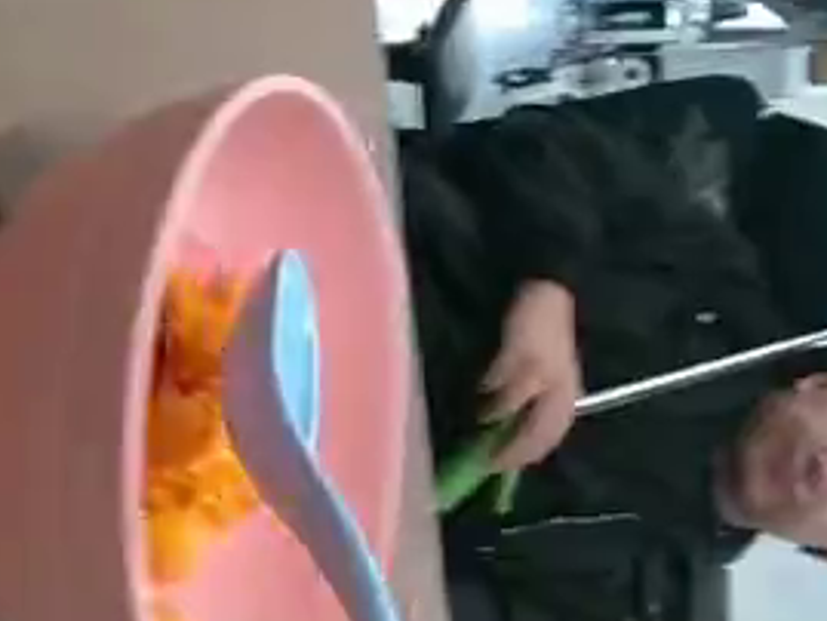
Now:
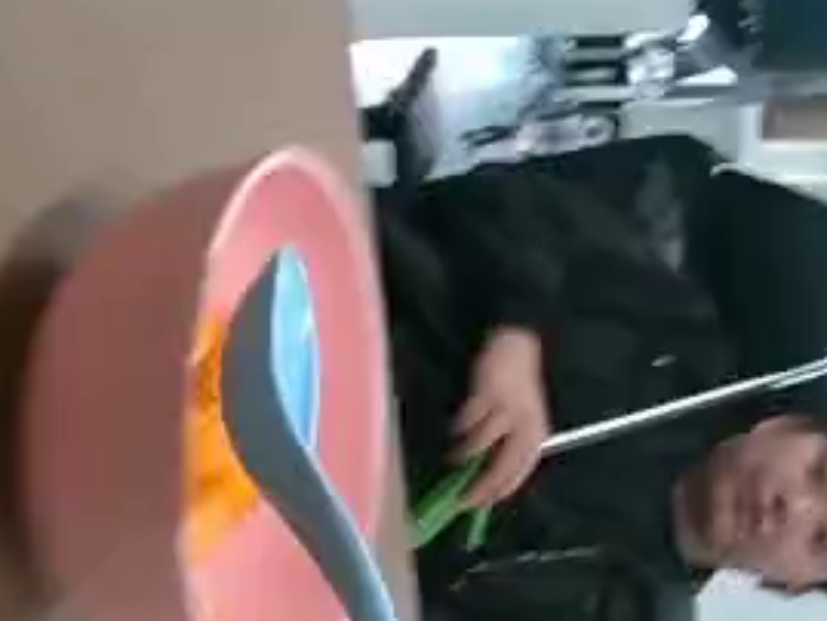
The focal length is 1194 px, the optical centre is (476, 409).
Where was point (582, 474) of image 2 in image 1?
[616, 437]
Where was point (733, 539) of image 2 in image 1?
[767, 504]
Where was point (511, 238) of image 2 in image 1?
[546, 187]
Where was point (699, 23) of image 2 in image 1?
out of view
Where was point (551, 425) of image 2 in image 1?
[586, 385]
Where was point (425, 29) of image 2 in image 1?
out of view
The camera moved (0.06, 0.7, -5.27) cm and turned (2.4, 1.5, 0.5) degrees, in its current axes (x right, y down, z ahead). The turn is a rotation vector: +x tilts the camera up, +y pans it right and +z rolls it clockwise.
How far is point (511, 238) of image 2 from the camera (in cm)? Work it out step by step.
Match in image 1: (546, 187)
Lens distortion: small
Without the rotation = (546, 187) rotated by (-2.4, -1.5, -0.5) degrees = (513, 238)
Disparity in x = 513 - 511 = 2 px, too small to triangulate
Depth ~ 117.2 cm
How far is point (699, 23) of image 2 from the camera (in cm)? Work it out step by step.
Match in image 1: out of view, so can't triangulate
Depth ~ 201.3 cm
